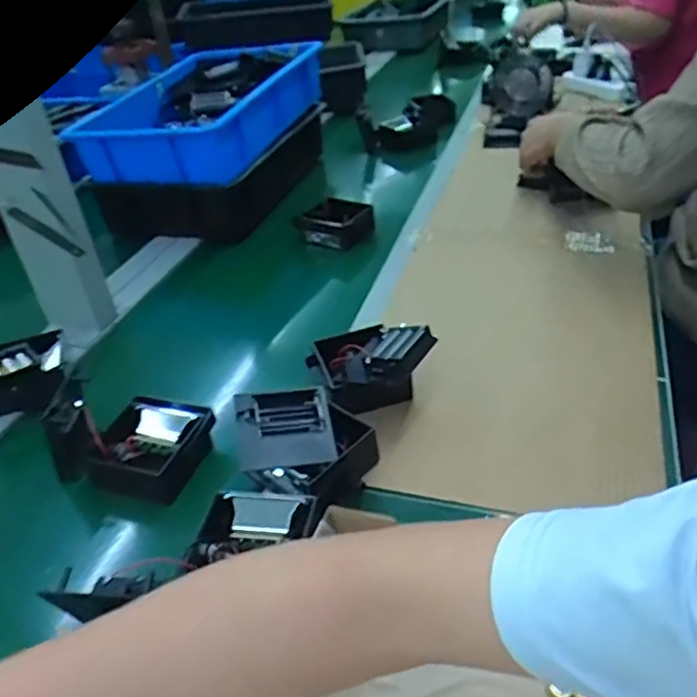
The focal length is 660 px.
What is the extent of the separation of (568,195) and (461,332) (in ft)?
0.897

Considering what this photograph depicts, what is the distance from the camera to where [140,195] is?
3.368ft

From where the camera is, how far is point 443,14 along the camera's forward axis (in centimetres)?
231.4

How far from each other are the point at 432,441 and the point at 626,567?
59.0cm

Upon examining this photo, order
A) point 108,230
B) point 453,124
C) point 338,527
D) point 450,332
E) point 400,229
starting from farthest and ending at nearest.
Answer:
point 453,124 > point 108,230 > point 400,229 > point 450,332 > point 338,527

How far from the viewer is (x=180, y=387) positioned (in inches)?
45.03

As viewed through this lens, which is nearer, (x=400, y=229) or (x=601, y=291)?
(x=601, y=291)

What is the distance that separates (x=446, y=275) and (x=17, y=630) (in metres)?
0.612

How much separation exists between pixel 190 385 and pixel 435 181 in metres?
0.548

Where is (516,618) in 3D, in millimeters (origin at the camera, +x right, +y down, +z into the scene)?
(68, 110, 268)

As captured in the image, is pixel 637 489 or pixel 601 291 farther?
pixel 601 291

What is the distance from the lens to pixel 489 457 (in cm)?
80.6

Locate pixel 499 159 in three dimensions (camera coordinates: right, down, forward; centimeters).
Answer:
(26.1, -32.7, 113.4)

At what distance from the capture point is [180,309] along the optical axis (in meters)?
1.100

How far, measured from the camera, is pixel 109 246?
44.22 inches

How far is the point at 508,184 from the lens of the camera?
1.044m

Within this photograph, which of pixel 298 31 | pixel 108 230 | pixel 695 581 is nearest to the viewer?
pixel 695 581

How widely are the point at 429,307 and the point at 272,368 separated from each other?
341mm

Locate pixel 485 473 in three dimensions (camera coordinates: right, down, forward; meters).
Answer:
(0.168, 0.154, 0.809)

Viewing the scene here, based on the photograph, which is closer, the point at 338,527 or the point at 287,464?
the point at 338,527

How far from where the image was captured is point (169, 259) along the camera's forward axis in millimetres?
1055

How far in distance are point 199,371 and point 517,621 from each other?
93.0 centimetres

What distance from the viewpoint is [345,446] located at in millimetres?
569
